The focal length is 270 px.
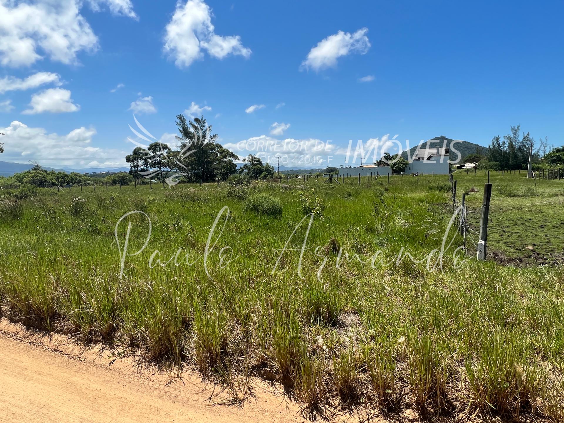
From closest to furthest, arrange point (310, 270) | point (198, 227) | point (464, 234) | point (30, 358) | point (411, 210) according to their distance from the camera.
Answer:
point (30, 358) → point (310, 270) → point (464, 234) → point (198, 227) → point (411, 210)

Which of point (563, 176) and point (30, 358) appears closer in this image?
point (30, 358)

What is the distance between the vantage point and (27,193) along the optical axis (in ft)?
50.6

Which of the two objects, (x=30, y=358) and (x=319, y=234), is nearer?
(x=30, y=358)

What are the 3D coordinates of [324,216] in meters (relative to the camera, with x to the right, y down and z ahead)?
(1.41, 0.15, 9.00)

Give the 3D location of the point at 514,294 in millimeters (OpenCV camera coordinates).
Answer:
(2963, 1055, 3457)

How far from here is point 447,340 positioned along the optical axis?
2.49 m

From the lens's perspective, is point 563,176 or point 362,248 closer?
point 362,248

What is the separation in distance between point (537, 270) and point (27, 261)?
8.35m

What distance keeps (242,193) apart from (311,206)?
4.47 m

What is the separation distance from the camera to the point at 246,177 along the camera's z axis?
2508 cm

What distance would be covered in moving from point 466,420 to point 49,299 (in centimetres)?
428

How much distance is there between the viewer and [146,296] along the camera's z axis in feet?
10.4

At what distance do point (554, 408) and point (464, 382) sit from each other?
50 centimetres

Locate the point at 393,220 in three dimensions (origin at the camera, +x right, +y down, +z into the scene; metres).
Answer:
(3.28, 0.26, 7.96)

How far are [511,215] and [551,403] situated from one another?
9.79m

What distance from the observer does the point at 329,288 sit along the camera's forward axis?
3.49 m

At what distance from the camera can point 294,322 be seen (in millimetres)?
2658

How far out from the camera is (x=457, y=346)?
7.88 feet

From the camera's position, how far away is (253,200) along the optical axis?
9359 millimetres

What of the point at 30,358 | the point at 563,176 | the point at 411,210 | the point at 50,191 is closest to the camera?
the point at 30,358

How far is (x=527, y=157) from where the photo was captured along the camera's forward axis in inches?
2028

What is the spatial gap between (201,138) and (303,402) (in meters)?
43.3
